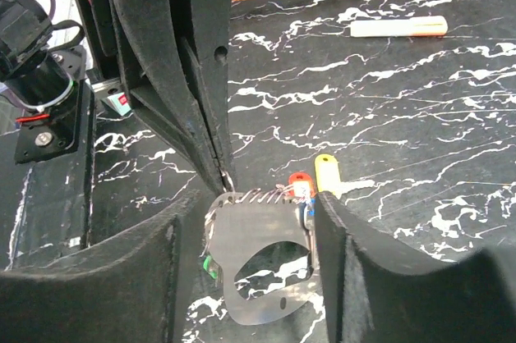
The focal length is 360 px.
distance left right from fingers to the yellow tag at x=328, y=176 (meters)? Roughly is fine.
Around 0.06 meters to the right.
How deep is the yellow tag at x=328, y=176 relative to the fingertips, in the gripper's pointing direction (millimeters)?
120 millimeters more.
